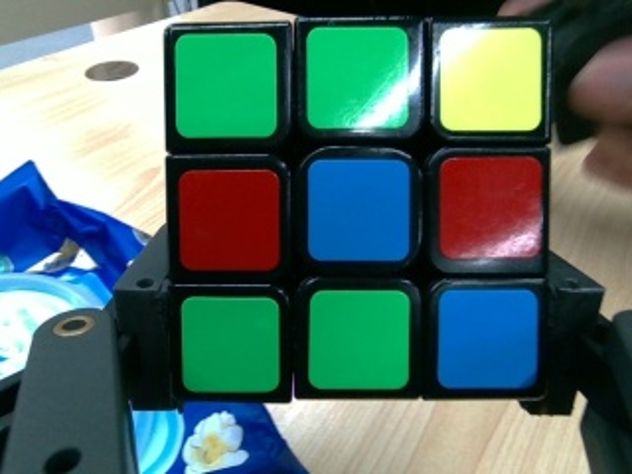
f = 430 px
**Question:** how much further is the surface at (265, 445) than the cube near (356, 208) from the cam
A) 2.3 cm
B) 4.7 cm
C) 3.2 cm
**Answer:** B

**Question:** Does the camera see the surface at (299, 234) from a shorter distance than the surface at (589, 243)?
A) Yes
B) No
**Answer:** A

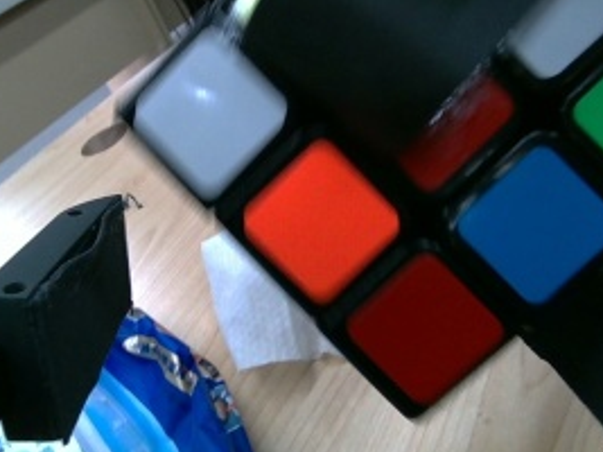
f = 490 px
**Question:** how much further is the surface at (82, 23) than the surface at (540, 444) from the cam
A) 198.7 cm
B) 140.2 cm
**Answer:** B

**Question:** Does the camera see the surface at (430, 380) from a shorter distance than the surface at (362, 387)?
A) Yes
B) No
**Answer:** A

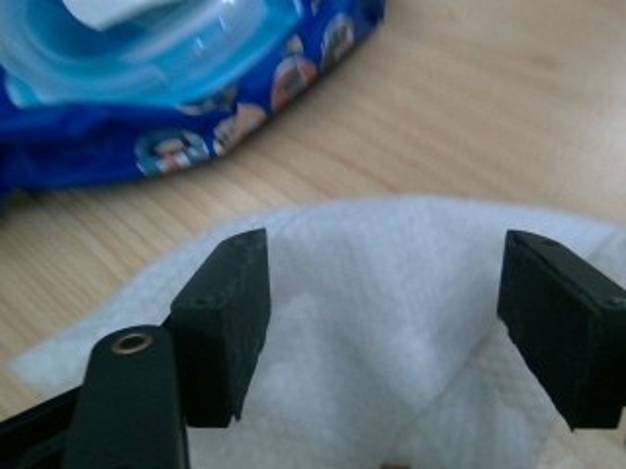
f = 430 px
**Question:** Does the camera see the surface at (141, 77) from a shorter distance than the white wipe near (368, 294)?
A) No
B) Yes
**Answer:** A

